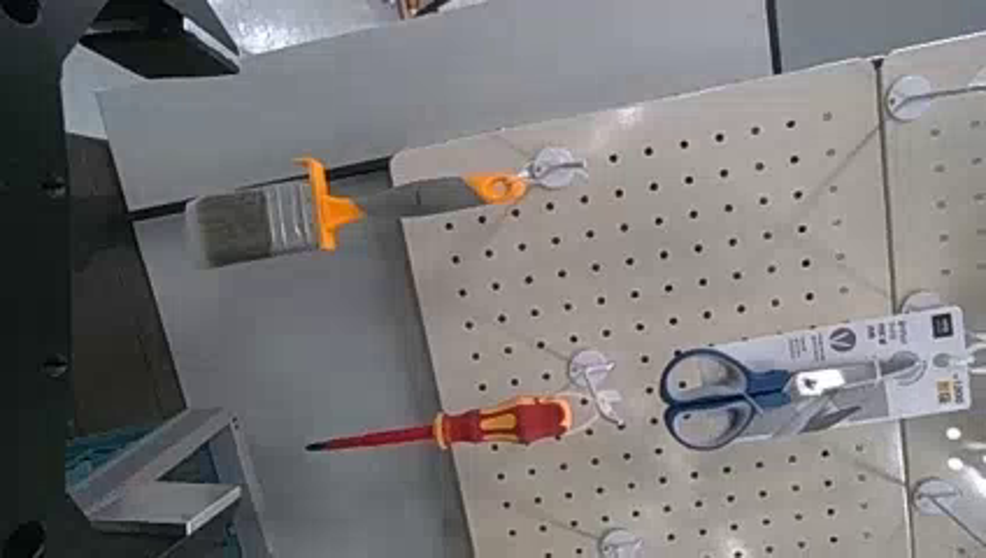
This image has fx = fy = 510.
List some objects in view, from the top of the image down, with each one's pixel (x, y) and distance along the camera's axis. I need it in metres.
1. metal pegboard hook: [910, 96], 0.394 m
2. white pegboard: [936, 159], 0.404 m
3. metal pegboard hook: [554, 168], 0.415 m
4. white pegboard: [756, 208], 0.416 m
5. metal pegboard hook: [589, 370], 0.440 m
6. blue scissors: [710, 398], 0.351 m
7. red screwdriver: [526, 419], 0.358 m
8. metal pegboard hook: [936, 496], 0.449 m

